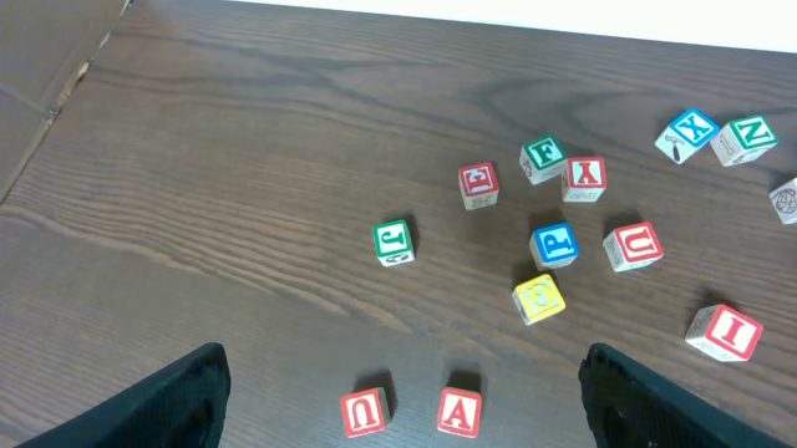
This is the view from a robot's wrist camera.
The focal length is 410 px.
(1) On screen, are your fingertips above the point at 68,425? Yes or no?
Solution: Yes.
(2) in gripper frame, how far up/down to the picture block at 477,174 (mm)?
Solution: It's 49 mm down in the gripper's frame.
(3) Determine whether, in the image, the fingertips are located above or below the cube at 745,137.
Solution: In the image, the fingertips are below the cube at 745,137.
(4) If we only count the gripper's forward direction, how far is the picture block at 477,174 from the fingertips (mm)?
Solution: Roughly 277 mm ahead of the tips.
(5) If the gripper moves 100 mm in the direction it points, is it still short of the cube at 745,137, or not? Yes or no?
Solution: yes
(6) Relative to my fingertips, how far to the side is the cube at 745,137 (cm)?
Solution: Something like 29 cm right.
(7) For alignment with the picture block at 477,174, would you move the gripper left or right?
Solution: right
